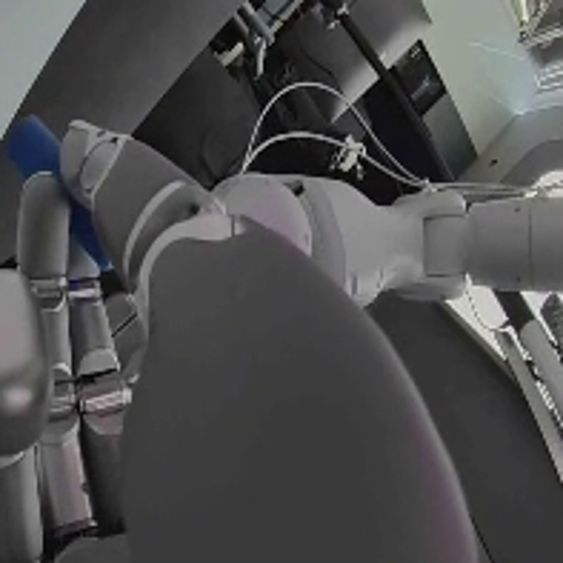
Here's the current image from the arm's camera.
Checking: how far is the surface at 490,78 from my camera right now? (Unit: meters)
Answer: 2.930 meters
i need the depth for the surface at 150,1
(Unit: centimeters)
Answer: 30.8 centimeters
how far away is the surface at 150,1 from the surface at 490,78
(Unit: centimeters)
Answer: 342.4 centimeters
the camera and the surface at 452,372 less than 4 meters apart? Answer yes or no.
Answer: Yes
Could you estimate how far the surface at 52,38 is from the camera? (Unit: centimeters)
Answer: 19.8 centimeters
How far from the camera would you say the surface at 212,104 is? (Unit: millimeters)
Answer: 1361 millimeters
